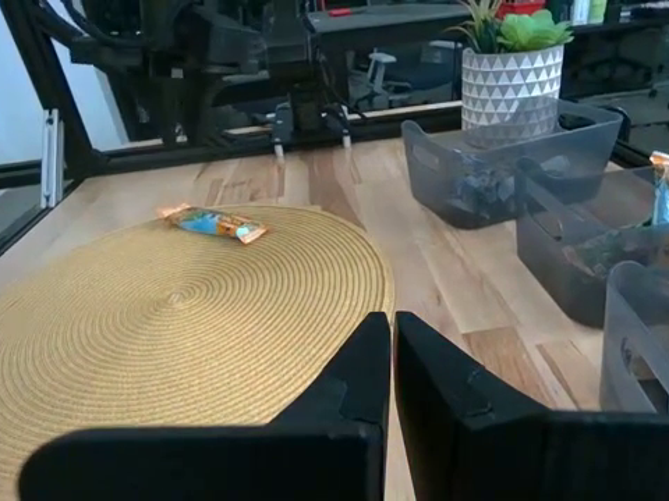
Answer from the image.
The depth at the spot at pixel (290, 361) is 12.2 in.
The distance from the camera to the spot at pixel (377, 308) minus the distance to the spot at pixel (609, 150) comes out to -4.2 in.
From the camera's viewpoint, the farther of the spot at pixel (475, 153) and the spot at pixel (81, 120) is the spot at pixel (81, 120).
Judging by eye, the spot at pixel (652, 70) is 141.7 in from the camera.
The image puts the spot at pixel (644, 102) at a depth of 143.1 in.
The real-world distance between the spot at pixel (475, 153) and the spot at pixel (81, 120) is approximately 23.5 in.
